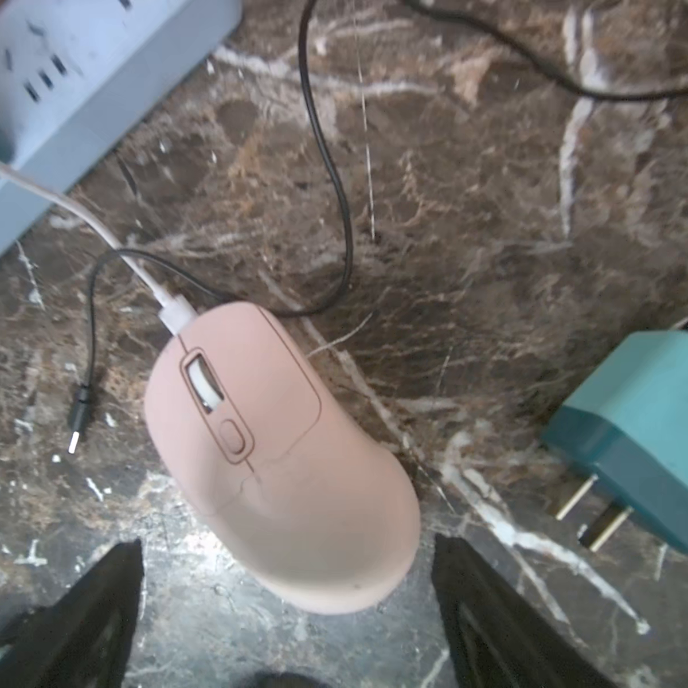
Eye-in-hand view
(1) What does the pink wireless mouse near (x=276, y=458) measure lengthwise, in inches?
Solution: I'd put the pink wireless mouse near (x=276, y=458) at 4.0 in.
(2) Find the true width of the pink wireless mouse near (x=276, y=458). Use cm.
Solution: Probably around 5.2 cm.
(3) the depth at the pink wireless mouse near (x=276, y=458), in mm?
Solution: I'd estimate 111 mm.
